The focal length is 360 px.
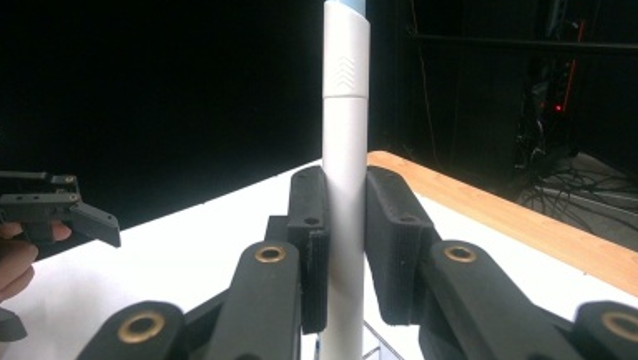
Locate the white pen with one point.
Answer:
[344,181]

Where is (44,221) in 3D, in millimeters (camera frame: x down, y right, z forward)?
(30, -201, 254)

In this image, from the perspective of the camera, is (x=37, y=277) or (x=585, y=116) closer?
(x=37, y=277)

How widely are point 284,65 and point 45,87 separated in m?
0.58

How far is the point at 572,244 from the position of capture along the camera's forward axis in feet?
1.36

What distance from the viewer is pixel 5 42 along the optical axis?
629 mm

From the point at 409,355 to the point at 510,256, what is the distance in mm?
168

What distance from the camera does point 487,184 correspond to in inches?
62.60

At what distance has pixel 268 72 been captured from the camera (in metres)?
1.00

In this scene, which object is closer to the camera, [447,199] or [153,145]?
[447,199]

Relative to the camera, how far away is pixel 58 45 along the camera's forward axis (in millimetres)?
678

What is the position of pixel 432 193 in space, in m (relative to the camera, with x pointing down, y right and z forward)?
(0.019, 0.165, 0.531)

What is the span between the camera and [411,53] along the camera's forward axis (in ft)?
4.29

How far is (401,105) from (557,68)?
88.2cm

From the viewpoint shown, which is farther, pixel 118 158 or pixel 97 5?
pixel 118 158

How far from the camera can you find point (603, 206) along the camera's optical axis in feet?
5.04

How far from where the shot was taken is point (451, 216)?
0.45 metres

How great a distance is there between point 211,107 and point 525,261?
2.560 feet
